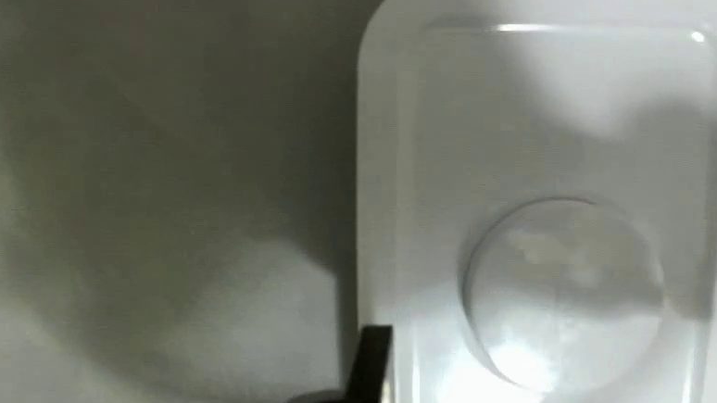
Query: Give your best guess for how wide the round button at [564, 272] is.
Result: 6.3 cm or so.
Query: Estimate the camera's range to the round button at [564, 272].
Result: Roughly 20.7 cm from the viewpoint.
